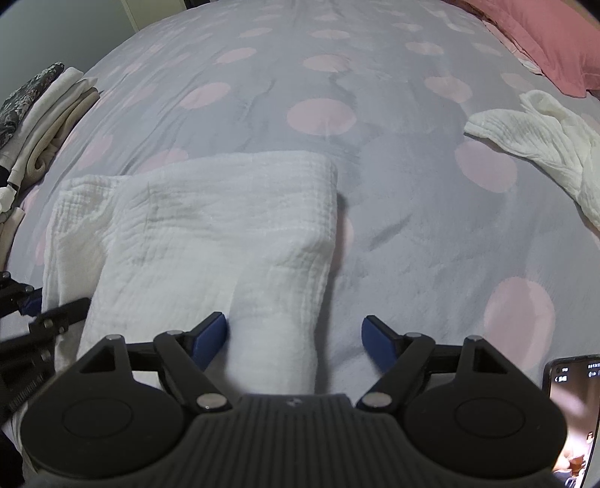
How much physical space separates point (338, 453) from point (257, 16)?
2.742 feet

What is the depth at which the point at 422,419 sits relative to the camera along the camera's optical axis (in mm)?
49

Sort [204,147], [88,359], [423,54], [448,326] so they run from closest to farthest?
[88,359] → [448,326] → [204,147] → [423,54]

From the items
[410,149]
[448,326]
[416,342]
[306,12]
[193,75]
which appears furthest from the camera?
[306,12]

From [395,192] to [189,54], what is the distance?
553 mm

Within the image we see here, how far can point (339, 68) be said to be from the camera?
1.094ft

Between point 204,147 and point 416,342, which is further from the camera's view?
point 204,147

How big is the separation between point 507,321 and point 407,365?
0.484ft

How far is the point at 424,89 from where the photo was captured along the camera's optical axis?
0.29 meters

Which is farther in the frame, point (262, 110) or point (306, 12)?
point (306, 12)

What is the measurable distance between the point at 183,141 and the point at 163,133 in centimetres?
5.1

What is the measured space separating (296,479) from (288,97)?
0.35m

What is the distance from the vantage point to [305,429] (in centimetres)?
4.9

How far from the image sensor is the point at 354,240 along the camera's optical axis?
20.2cm

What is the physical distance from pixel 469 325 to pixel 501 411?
13.8 centimetres

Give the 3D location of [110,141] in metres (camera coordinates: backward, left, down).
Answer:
(-0.355, 0.290, -0.180)

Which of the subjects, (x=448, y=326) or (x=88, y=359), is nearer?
(x=88, y=359)

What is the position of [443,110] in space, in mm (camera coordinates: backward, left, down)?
(-262, -171, -166)

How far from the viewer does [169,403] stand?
54mm

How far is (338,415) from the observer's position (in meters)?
0.05

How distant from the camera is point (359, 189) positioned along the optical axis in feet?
0.73

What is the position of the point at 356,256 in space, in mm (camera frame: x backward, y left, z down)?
(-197, -43, 1)

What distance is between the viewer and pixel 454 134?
243 mm
